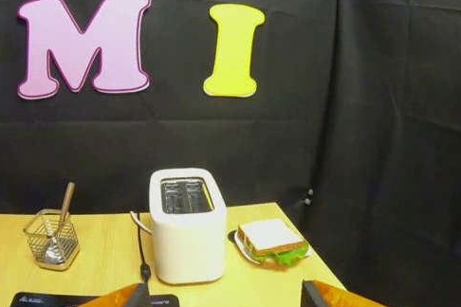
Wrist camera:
Suppose the sandwich slid a tiny bit left within the picture. Would its on-screen distance from the toaster grow?
no
If a push sent the toaster sliding away from the sandwich, which direction would it head from the camera's viewpoint, right or left?
left
